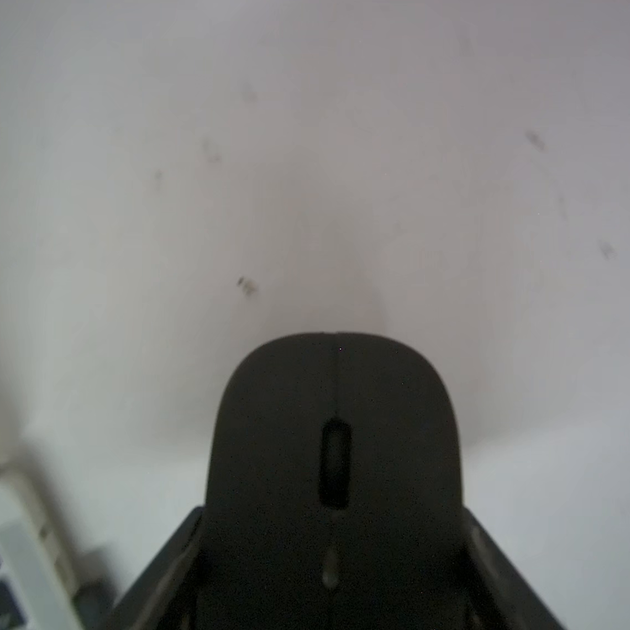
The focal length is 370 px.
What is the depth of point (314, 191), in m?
0.108
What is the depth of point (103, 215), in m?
0.108
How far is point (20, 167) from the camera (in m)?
0.107
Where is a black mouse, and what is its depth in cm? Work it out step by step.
Pixel: (334, 422)
Opposite edges: (206, 490), (461, 490)
Size in the image = 461 − 206 = 255 px
True size ≈ 5.3 cm
Distance = focal length × true size / size in the image = 370 × 5.3 / 255 = 7.7 cm
